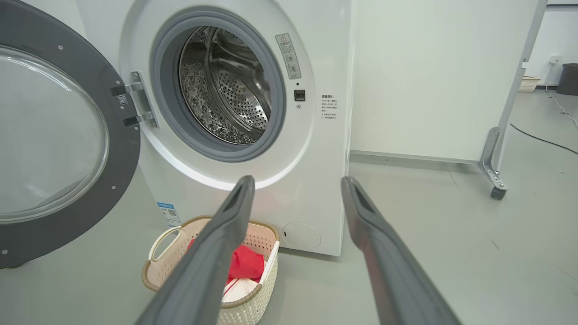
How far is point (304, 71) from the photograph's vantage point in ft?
1.258

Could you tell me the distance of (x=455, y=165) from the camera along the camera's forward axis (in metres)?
0.975

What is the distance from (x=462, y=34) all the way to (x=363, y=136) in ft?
1.531

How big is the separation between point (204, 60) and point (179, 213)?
491 mm

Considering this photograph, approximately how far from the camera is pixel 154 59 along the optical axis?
1.478ft

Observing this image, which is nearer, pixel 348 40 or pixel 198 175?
pixel 348 40

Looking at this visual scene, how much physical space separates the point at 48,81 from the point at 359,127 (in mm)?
919

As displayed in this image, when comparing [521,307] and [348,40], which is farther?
[521,307]

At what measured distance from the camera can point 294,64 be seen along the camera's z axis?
0.384 meters

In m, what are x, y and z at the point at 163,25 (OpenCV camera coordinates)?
(-0.241, -0.261, 0.417)

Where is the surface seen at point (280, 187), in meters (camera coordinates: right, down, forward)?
(-0.018, 0.059, 0.501)

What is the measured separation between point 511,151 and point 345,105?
1.210m

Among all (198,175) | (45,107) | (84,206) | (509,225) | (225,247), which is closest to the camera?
(225,247)

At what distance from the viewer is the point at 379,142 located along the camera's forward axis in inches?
37.70

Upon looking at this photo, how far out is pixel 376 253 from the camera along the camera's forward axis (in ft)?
0.220

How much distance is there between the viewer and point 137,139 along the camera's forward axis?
0.491m

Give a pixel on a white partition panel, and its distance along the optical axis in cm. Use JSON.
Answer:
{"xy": [429, 77], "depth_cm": 77.1}

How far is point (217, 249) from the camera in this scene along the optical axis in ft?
0.213
